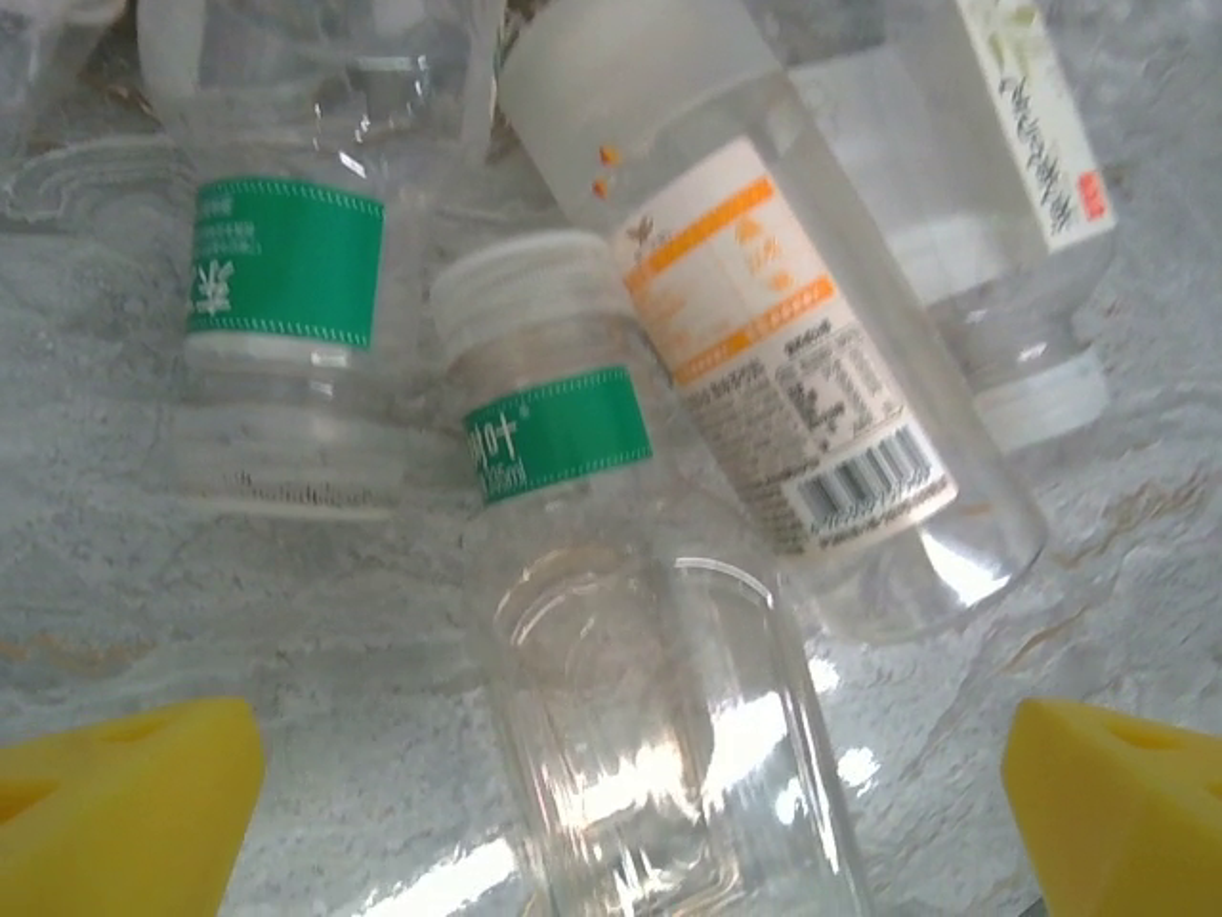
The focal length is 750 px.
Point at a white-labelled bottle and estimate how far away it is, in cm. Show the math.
Position in the image: (673, 138)
Edges: (668, 366), (881, 235)
Size in pixels = √((881 − 668)² + (366 − 235)²) = 250 px
Actual size ≈ 5.2 cm
Distance = focal length × actual size / size in pixels = 750 × 5.2 / 250 = 15.6 cm
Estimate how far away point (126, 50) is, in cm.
16.4
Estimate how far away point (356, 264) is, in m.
0.13
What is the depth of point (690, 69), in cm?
15.3
